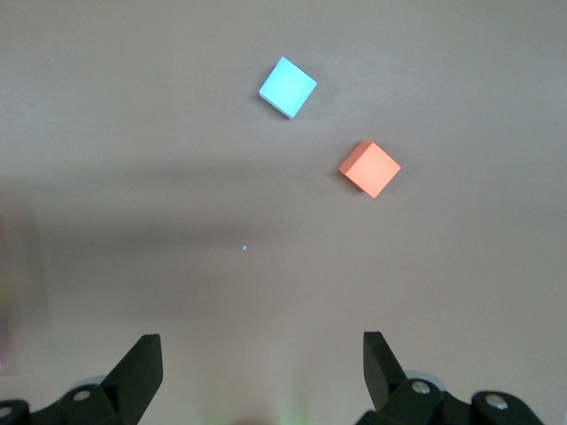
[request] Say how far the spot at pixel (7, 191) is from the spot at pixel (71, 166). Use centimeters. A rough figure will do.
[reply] About 12cm.
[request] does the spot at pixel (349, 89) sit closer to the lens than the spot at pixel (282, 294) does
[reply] Yes.
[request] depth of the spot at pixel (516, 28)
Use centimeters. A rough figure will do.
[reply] About 52cm.
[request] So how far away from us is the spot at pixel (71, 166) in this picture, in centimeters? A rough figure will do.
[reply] About 55cm.
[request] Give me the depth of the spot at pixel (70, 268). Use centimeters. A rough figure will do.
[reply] About 59cm.
